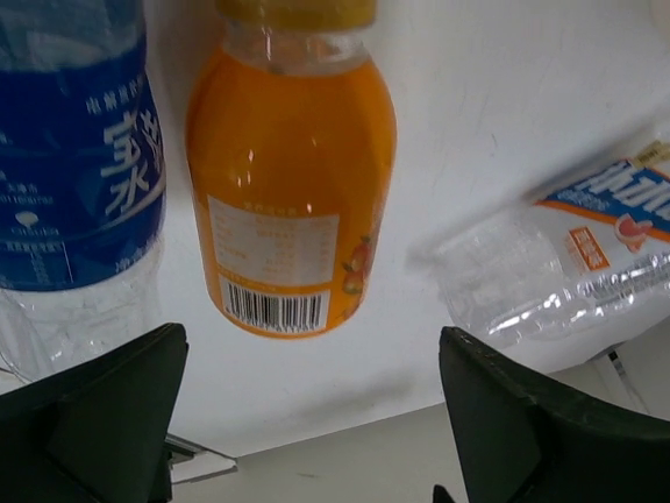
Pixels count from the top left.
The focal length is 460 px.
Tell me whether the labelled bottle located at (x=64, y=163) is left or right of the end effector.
Left, I think.
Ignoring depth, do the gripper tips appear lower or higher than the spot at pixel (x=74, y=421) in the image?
The gripper tips are higher in the image.
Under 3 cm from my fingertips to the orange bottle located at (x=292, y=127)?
No
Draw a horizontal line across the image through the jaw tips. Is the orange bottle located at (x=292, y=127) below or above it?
In the image, the orange bottle located at (x=292, y=127) is above the jaw tips.
